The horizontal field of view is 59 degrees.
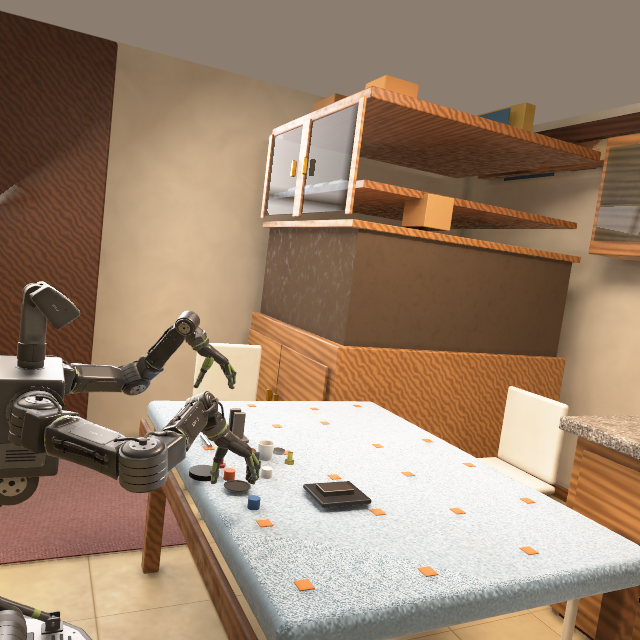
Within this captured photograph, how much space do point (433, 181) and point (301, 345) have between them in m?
2.401

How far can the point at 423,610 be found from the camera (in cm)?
119.7

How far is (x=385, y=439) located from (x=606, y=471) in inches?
36.90

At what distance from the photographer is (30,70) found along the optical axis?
3289mm

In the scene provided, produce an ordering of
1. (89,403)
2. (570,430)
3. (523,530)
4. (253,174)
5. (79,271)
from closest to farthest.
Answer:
(523,530) → (570,430) → (79,271) → (89,403) → (253,174)

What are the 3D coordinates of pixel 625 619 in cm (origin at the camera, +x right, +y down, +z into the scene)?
(84.4, 82.7, 156.7)

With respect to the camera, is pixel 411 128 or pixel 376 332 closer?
pixel 376 332

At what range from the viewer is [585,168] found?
398.6 centimetres

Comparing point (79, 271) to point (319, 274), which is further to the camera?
point (79, 271)

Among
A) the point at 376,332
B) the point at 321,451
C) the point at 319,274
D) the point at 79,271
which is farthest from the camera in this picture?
the point at 79,271

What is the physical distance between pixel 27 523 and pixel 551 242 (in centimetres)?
383.4

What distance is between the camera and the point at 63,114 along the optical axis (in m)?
3.393

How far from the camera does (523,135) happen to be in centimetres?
326.1

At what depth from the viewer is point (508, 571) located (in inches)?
54.04

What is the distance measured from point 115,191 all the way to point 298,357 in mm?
1780

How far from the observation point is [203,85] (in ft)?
13.258

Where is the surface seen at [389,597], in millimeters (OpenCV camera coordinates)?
(147, 588, 1201)

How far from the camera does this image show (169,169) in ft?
13.204

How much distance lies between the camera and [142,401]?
418.0cm

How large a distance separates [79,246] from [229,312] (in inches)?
48.13

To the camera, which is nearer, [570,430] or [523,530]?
[523,530]

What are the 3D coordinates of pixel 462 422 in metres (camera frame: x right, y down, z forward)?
(0.849, 0.610, 3.378)

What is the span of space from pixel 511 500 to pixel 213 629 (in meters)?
1.242
